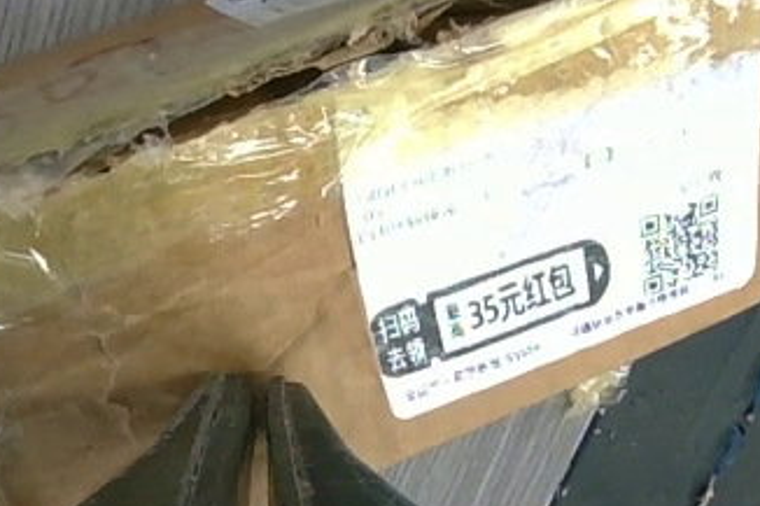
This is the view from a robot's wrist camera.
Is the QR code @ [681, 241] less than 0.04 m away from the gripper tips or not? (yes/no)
no

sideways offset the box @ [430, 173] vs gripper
2.8 cm to the right

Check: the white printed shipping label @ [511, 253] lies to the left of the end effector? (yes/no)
no

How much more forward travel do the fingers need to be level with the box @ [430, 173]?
2.0 cm

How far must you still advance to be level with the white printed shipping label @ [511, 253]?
1.7 cm

